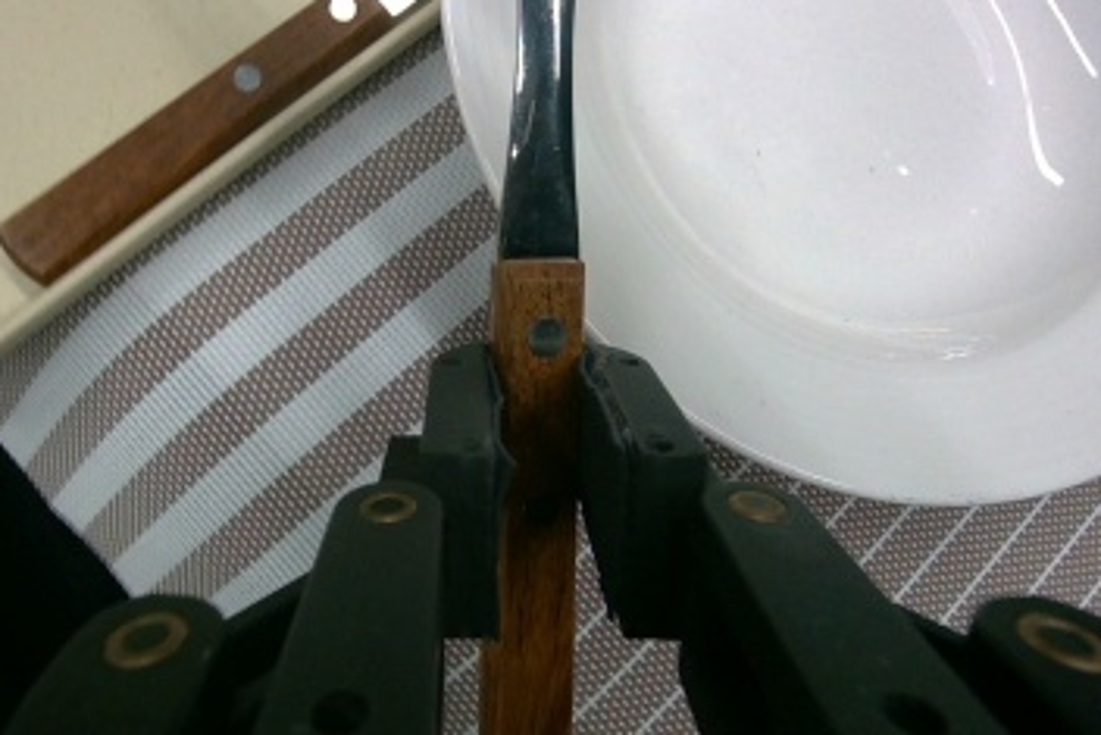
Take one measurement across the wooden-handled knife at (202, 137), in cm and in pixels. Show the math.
Physical size ≈ 1.5 cm
Edge pixels: (175, 101), (218, 159)
Apparent size = √((218 − 175)² + (159 − 101)²) = 72 px
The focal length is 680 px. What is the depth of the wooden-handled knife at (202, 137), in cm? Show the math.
Depth = focal length × physical size / apparent size = 680 × 1.5 / 72 = 14.2 cm
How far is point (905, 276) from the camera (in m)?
0.169
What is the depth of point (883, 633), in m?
0.053
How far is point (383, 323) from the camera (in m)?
0.158
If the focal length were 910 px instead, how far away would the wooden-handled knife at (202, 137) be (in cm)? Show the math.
Depth = focal length × physical size / apparent size = 910 × 1.5 / 72 = 19.0 cm
